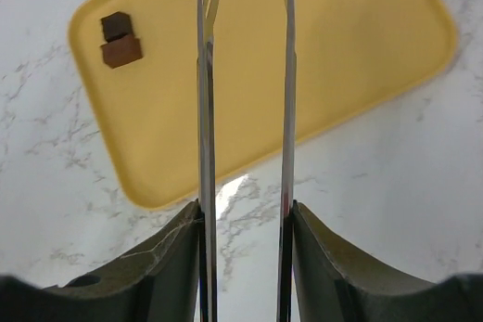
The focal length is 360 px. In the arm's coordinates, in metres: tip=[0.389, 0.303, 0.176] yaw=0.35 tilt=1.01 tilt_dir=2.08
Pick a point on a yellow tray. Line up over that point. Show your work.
Yellow tray: at (376, 32)
Spot straight below the gripper: (292, 209)
Error right in the image ≈ 0.072 m
Error up in the image ≈ 0.143 m
Image right, in the arm's axes = (cos(yaw), sin(yaw)) = (cos(0.35), sin(0.35)) = (0.939, 0.343)
Image up, in the arm's axes = (-sin(yaw), cos(yaw)) = (-0.343, 0.939)
Move = error right × image right + error up × image up = 0.072 × (0.939, 0.343) + 0.143 × (-0.343, 0.939) = (0.019, 0.159) m
Goal = tip + move = (0.389, 0.303) + (0.019, 0.159) = (0.408, 0.462) m
Length of the move = √(0.019² + 0.159²) = 0.160 m
Already lined up (within 0.02 m)? 0.160 ≥ 0.02, so no
